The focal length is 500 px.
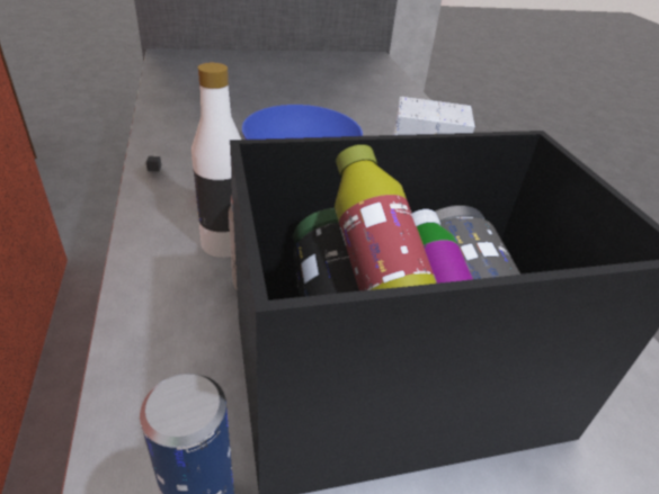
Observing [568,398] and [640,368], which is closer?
[568,398]

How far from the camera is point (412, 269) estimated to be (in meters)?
0.328

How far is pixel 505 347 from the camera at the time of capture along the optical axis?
0.339m

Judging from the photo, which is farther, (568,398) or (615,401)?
(615,401)

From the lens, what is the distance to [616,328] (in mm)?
356

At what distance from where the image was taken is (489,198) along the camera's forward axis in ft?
1.674

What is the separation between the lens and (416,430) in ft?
1.259

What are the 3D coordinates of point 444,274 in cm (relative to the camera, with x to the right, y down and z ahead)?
(8.5, 2.0, 36.8)

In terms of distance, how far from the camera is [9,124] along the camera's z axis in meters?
1.203

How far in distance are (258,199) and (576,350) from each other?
0.286 meters

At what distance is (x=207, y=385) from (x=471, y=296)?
0.178m

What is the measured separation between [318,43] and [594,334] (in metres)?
1.148

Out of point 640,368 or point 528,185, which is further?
point 640,368

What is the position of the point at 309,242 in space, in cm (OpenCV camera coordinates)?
(-1.7, -0.4, 40.2)

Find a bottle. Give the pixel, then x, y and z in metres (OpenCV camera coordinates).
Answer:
(377, 225), at (0.033, -0.015, 0.340)

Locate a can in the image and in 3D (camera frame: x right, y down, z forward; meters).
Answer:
(189, 445), at (-0.084, 0.119, 0.298)

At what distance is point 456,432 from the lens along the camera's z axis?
1.317ft

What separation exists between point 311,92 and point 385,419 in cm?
86.4

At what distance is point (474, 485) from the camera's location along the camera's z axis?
0.424 m
